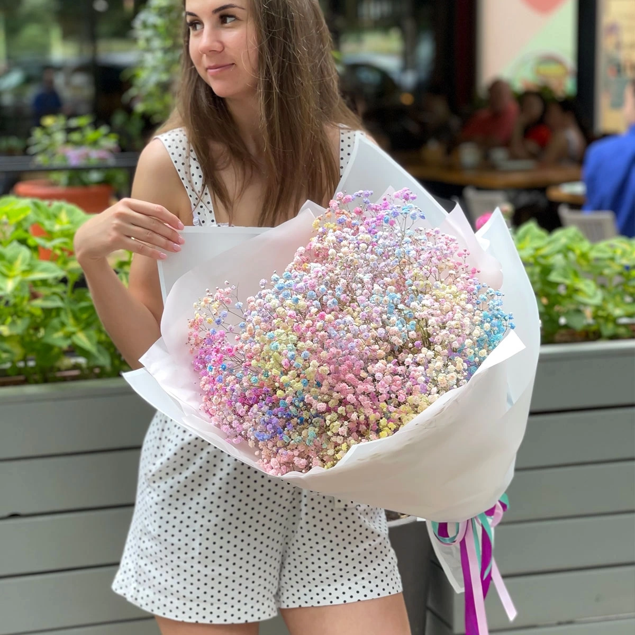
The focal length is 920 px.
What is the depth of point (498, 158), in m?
7.125
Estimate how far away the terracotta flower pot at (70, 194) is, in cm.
314.5
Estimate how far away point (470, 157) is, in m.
7.230
